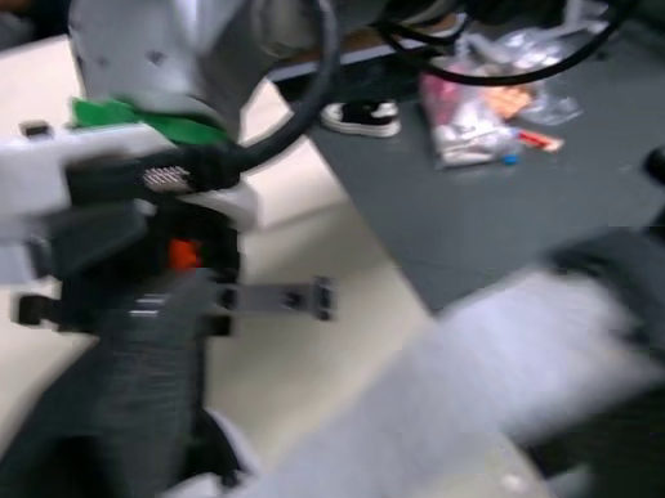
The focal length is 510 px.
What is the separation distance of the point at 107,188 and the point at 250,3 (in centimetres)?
10.9

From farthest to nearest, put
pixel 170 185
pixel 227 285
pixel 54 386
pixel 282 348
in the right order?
pixel 282 348 → pixel 227 285 → pixel 170 185 → pixel 54 386

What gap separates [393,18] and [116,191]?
0.621 feet

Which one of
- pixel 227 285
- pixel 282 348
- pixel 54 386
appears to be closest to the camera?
pixel 54 386

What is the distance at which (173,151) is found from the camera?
10.2 cm

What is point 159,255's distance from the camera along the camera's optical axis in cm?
14.5

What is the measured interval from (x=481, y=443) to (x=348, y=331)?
0.16 meters

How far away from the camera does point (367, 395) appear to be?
0.295 ft

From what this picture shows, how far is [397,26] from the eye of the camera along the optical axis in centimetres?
25.4

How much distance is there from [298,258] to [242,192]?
11.2cm

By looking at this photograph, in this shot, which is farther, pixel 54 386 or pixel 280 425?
pixel 280 425

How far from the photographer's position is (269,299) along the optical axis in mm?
153

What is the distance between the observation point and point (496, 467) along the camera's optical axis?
0.612 feet

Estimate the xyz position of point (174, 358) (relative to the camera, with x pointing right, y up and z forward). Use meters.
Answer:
(-0.025, -0.017, 0.079)

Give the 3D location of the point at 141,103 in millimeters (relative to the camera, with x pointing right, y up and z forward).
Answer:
(-63, 48, 165)

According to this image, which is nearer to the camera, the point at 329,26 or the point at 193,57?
the point at 329,26

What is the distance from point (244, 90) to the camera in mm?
192

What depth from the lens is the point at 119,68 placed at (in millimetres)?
168

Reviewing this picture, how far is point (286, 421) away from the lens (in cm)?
21.0

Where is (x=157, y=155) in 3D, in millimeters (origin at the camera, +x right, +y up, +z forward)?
(-35, 19, 101)

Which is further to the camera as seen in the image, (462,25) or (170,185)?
(462,25)

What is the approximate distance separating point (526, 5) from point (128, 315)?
0.26m

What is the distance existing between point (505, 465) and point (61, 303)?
16.1 centimetres
